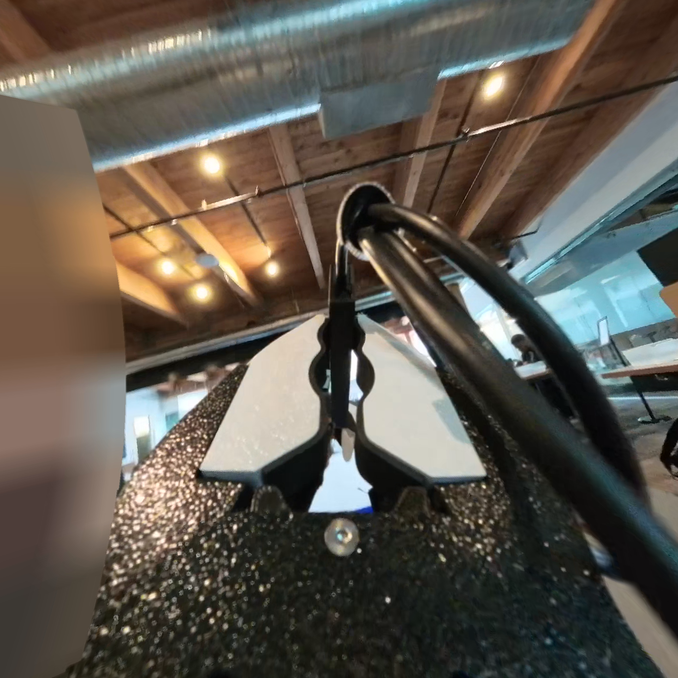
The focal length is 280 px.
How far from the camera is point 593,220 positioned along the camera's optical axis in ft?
12.734

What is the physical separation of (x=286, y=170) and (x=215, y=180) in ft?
2.759

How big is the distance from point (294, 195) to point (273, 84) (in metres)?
1.424

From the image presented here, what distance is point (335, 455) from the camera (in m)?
1.796

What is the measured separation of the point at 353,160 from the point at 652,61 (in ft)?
9.921

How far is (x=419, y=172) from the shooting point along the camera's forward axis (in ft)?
9.845

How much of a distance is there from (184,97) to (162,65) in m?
0.129

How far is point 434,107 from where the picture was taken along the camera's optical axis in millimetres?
2325

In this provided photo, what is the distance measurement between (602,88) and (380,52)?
3285mm

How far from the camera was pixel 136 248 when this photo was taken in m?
3.497

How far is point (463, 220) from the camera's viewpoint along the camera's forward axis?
4580mm

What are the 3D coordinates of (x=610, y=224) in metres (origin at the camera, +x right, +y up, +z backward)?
(3.656, 1.542, -3.828)

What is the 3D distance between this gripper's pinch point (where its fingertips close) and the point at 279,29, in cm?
187.4

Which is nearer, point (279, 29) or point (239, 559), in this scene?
point (239, 559)

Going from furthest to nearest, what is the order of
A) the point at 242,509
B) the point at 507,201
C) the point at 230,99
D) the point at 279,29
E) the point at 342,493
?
the point at 507,201
the point at 230,99
the point at 279,29
the point at 342,493
the point at 242,509

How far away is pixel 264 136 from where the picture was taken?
2.569 metres

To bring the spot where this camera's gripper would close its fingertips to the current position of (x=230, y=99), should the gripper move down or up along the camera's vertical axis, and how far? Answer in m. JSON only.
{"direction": "up", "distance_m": 1.235}

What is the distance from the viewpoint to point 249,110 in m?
1.551

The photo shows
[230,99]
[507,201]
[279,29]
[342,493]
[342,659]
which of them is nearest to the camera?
[342,659]

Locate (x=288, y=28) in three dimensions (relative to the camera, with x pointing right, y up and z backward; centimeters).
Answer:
(-23.6, 144.9, -132.5)

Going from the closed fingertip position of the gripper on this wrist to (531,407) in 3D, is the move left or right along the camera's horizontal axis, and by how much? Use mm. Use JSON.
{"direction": "right", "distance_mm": 31}

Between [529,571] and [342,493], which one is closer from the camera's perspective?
[529,571]

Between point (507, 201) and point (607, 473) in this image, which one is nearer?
point (607, 473)

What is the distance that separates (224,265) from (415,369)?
4.150 m

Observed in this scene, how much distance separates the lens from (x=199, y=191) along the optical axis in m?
2.938

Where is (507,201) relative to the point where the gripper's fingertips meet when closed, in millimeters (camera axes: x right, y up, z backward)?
(2774, 2264, -4547)

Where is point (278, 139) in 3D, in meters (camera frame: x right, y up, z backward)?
(-0.475, 1.577, -2.247)
